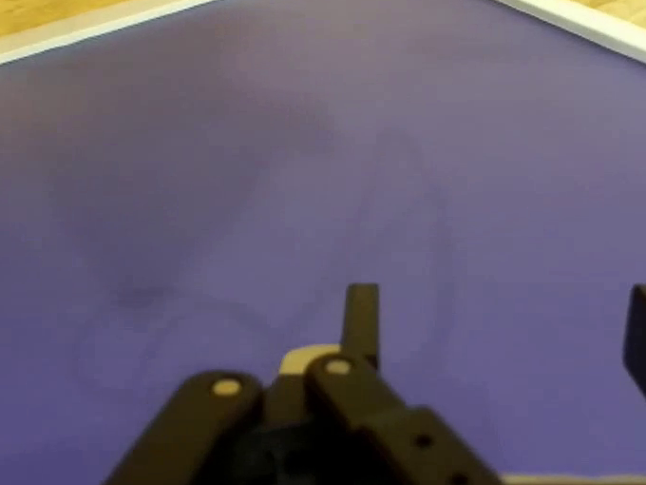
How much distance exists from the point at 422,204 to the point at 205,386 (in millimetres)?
489

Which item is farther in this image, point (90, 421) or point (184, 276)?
point (184, 276)

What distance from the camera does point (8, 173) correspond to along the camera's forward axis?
0.76 meters

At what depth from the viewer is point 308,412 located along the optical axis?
11.8 centimetres

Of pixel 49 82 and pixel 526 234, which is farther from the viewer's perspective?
pixel 49 82

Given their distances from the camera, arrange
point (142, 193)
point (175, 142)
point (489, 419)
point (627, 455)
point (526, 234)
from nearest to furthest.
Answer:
1. point (627, 455)
2. point (489, 419)
3. point (526, 234)
4. point (142, 193)
5. point (175, 142)

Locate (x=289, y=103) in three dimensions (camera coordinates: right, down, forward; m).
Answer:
(-0.037, -0.156, 0.786)

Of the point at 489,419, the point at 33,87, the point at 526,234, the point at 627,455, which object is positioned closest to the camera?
the point at 627,455

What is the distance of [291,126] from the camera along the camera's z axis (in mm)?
741

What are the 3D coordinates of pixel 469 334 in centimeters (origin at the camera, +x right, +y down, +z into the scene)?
(9.9, 6.2, 46.4)

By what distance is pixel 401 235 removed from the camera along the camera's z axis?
56.3 cm

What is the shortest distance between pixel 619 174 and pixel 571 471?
0.975 ft

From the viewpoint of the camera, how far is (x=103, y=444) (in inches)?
17.78

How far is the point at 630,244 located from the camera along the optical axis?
0.50 metres

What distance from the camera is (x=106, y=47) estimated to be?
39.94 inches

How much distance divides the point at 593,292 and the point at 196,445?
424mm

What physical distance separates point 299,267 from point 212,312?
2.97 inches

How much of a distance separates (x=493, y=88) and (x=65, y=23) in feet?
2.27

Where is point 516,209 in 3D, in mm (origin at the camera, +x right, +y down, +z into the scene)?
(159, -27, 562)

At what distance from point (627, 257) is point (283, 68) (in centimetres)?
50.5

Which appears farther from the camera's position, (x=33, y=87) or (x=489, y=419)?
(x=33, y=87)

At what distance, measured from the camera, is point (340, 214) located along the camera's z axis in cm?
60.2

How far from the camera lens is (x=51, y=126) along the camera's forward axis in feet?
2.75
